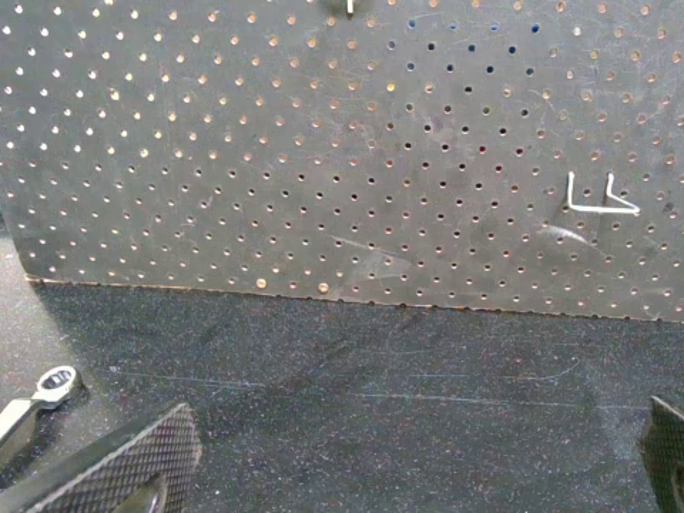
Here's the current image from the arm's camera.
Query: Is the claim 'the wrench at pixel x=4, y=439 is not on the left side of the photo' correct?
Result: no
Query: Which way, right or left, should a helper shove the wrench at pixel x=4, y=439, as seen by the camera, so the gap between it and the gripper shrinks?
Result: right
